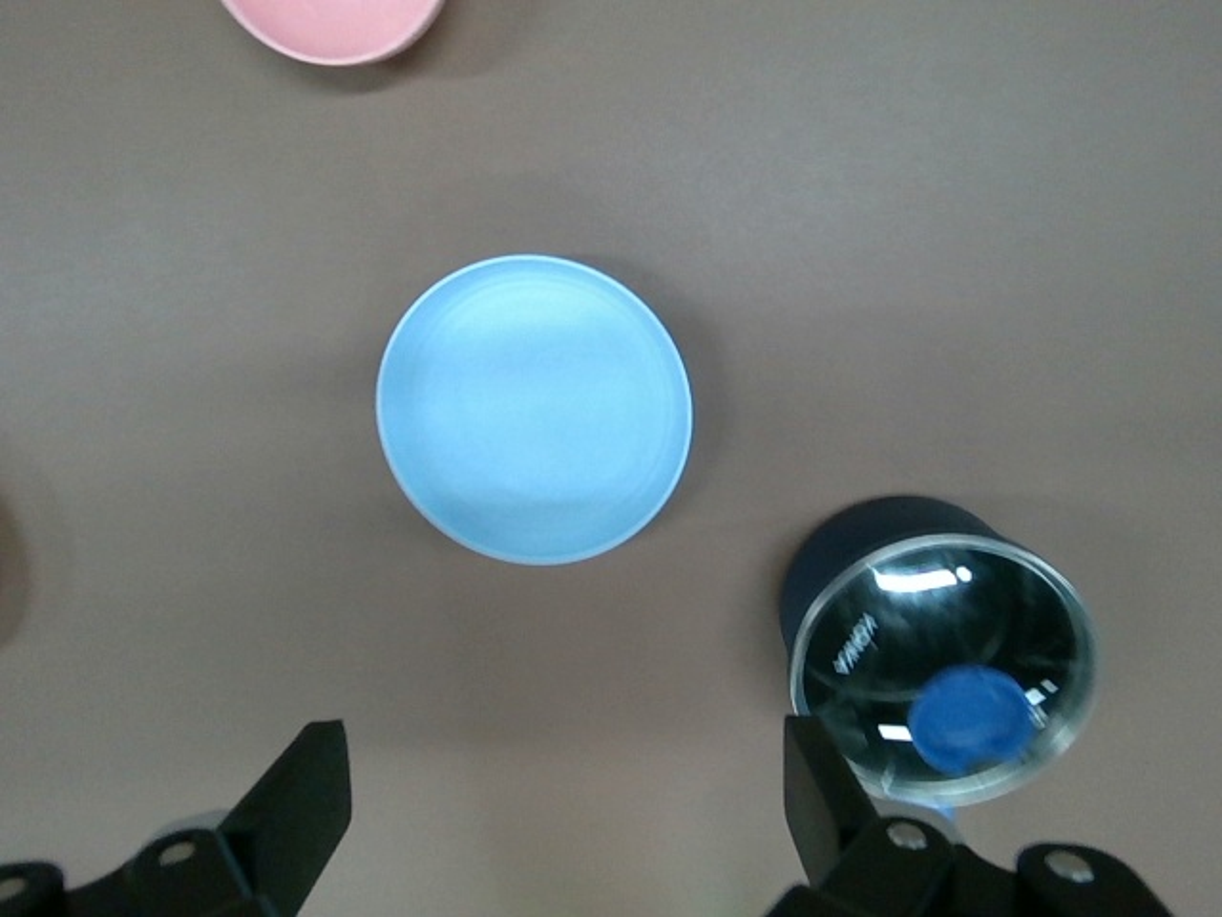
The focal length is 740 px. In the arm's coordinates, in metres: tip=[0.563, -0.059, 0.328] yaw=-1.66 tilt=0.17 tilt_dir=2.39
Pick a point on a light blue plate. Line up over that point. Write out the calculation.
Light blue plate: pixel (537, 396)
Going straight down, the gripper lands at: (647, 427)
Gap right in the picture: about -0.072 m
Gap up in the picture: about 0.020 m
Picture right, in the arm's axes = (cos(yaw), sin(yaw)) = (cos(-1.66), sin(-1.66)) = (-0.089, -0.996)
Picture up, in the arm's axes = (-sin(yaw), cos(yaw)) = (0.996, -0.089)
Move = gap right * picture right + gap up * picture up = -0.072 * (-0.089, -0.996) + 0.020 * (0.996, -0.089) = (0.026, 0.070) m
Target = tip + move = (0.563, -0.059) + (0.026, 0.070) = (0.589, 0.011) m
Distance to move = sqrt(0.026^2 + 0.070^2) = 0.075 m
Lined up before the move (within 0.02 m)? 0.075 >= 0.02, so no
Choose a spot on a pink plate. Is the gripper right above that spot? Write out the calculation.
Pink plate: pixel (333, 33)
Going straight down, the gripper lands at: (647, 427)
Gap right in the picture: about -0.180 m
Gap up in the picture: about 0.235 m
Picture right, in the arm's axes = (cos(yaw), sin(yaw)) = (cos(-1.66), sin(-1.66)) = (-0.089, -0.996)
Picture up, in the arm's axes = (-sin(yaw), cos(yaw)) = (0.996, -0.089)
Move = gap right * picture right + gap up * picture up = -0.180 * (-0.089, -0.996) + 0.235 * (0.996, -0.089) = (0.250, 0.158) m
Target = tip + move = (0.563, -0.059) + (0.250, 0.158) = (0.813, 0.099) m
Distance to move = sqrt(0.250^2 + 0.158^2) = 0.296 m
Lined up (within 0.02 m)? 0.296 >= 0.02, so no
